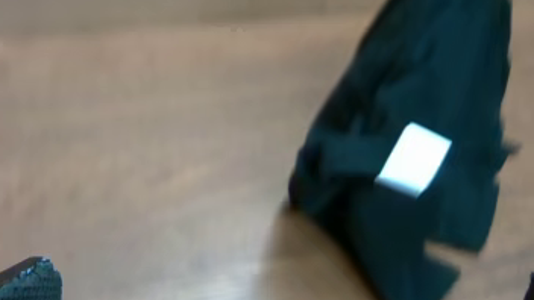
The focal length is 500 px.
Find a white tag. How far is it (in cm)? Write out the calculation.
Position in the image: (420, 149)
Edge pixels: (397, 190), (431, 131)
Size in the image = √((431 − 397)² + (190 − 131)²) = 68 px
Real size ≈ 4.8 cm
Depth = focal length × real size ÷ size in the image = 500 × 4.8 ÷ 68 = 35.3 cm
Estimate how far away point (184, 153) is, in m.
0.52
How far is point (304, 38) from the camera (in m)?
0.71
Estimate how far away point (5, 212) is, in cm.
43.7
